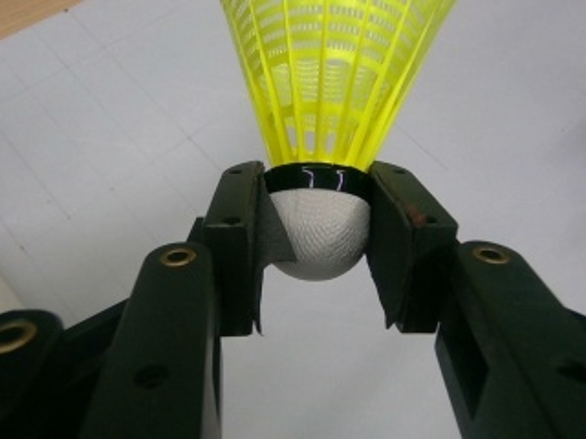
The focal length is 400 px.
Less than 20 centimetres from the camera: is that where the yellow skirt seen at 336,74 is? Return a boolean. true
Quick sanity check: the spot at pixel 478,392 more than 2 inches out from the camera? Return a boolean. true
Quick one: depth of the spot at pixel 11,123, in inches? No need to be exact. ~10 inches
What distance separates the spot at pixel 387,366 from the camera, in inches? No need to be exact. ~9 inches
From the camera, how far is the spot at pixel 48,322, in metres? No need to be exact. ~0.06 metres
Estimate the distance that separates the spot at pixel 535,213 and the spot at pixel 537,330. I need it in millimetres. ~254 millimetres
